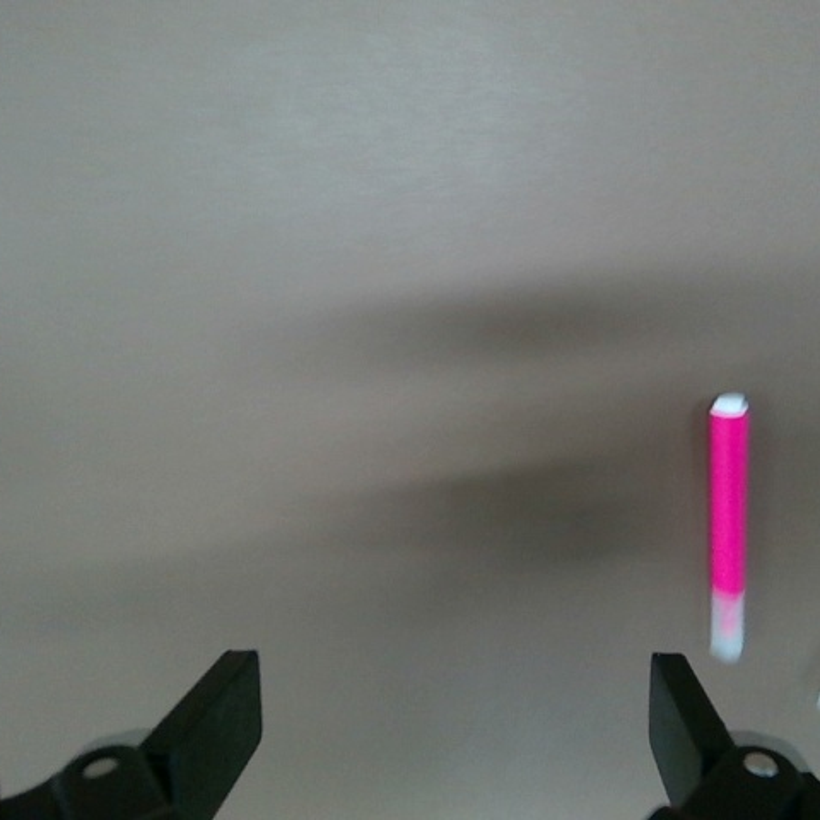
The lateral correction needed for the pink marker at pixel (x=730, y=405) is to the right.
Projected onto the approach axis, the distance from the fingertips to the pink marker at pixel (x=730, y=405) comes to 138 mm.
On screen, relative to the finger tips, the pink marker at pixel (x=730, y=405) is higher.
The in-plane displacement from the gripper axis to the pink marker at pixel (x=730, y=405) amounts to 114 mm right and 56 mm up.
